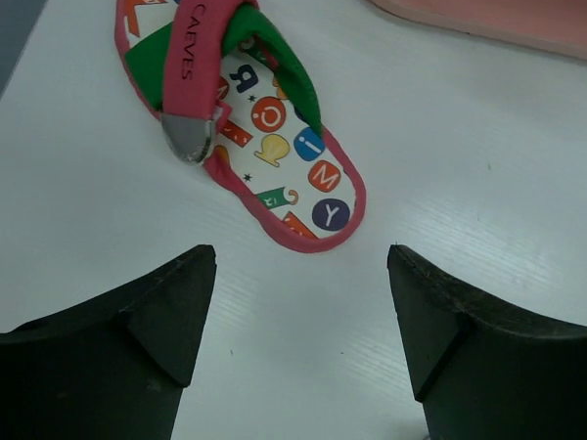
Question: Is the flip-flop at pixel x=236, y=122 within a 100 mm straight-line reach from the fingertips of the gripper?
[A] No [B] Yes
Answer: A

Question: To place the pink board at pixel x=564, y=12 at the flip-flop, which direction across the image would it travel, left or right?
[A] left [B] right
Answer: A

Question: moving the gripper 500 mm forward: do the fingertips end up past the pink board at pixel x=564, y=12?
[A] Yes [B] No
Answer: A

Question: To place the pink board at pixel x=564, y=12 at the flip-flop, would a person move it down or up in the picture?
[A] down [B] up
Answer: A

